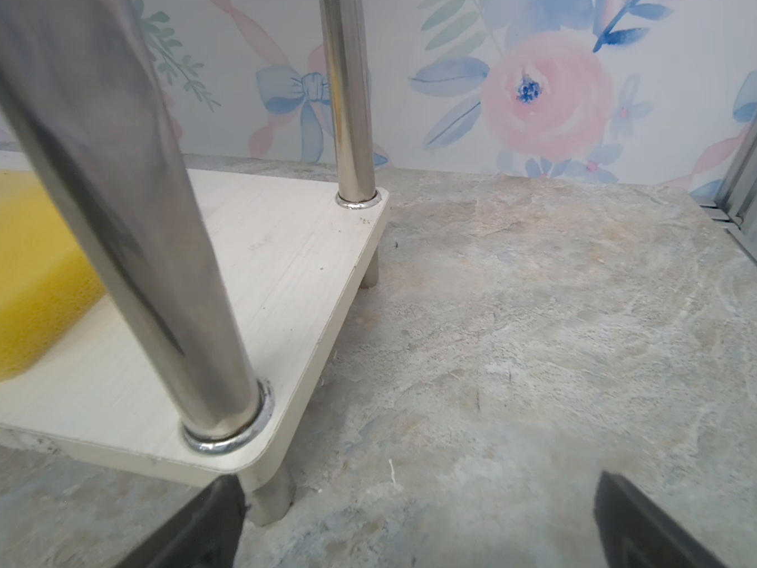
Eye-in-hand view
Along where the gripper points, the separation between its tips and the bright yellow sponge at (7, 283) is 2.7 in.
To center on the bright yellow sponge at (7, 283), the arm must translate left.
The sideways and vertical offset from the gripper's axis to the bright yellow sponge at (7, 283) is 6.1 in to the left and 0.9 in up.
